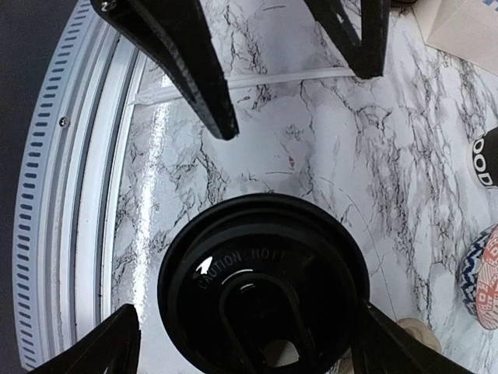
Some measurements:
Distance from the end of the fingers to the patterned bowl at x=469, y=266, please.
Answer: 23.9 cm
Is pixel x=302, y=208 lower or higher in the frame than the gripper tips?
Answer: higher
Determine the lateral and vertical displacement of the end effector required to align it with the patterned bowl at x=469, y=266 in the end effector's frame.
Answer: right: 21.9 cm, then down: 6.4 cm
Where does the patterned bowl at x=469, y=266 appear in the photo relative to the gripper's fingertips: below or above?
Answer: above
